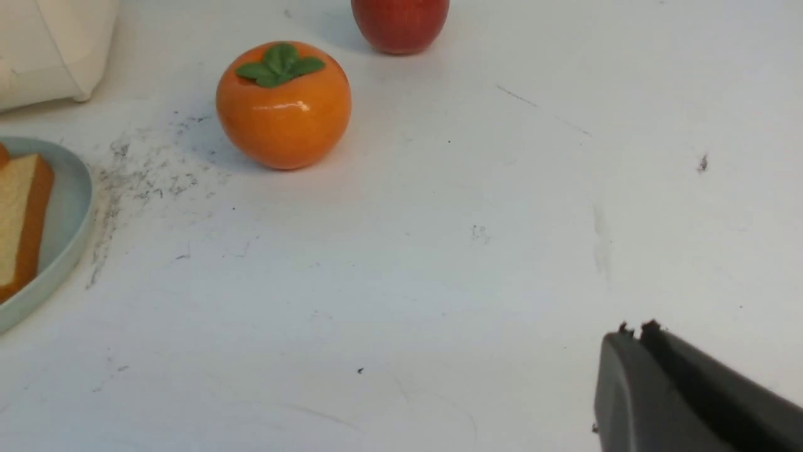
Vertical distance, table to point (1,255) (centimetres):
2.0
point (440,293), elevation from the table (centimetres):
0.0
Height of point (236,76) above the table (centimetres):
5.6
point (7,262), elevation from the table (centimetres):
2.0
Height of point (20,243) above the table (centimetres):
1.9
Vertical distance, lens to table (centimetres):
21.8
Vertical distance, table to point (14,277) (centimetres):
1.9
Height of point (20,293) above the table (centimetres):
1.8
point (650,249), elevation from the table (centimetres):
0.0
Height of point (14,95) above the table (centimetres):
2.8
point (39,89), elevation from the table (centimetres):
2.8
